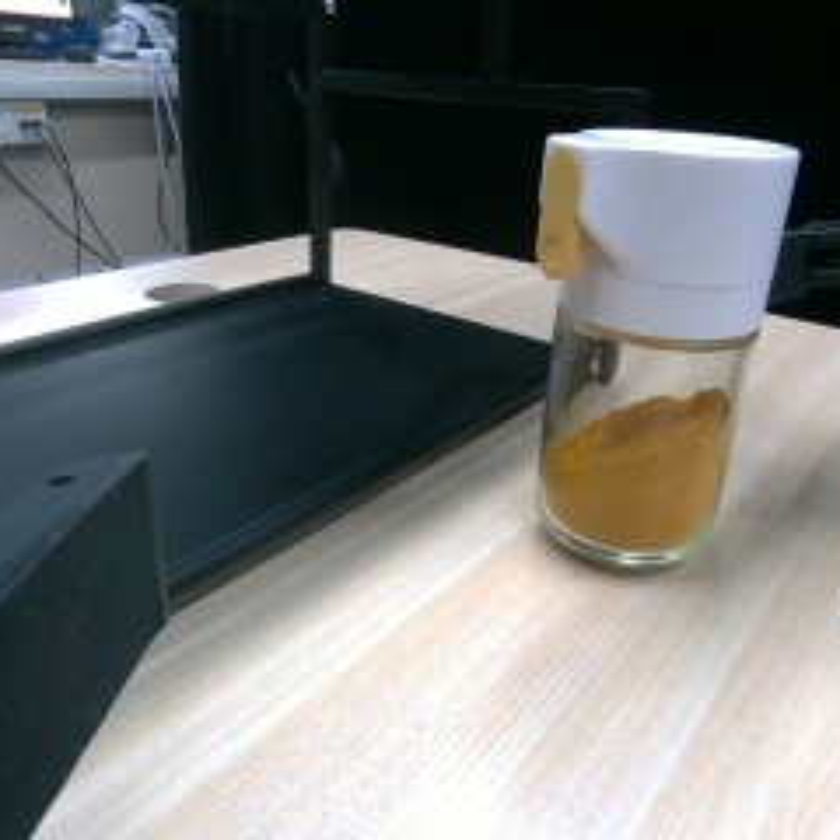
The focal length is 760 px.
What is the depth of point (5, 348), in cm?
35.2
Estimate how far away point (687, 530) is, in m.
0.243
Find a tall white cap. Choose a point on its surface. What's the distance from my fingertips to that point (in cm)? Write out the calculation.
Where the fingertips would meet: at (512, 471), depth ≈ 11.4 cm
Tall white cap: at (663, 201), depth ≈ 18.5 cm
Ahead = object depth - fingertip depth = 18.5 - 11.4 = 7.1 cm
Right of the fingertips ≈ 4.3 cm
Down from the fingertips ≈ -6.1 cm
Distance = √(ahead² + right² + down²) = √(7.1² + 4.3² + (-6.1)²) = 10.3 cm
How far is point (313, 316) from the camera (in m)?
0.438
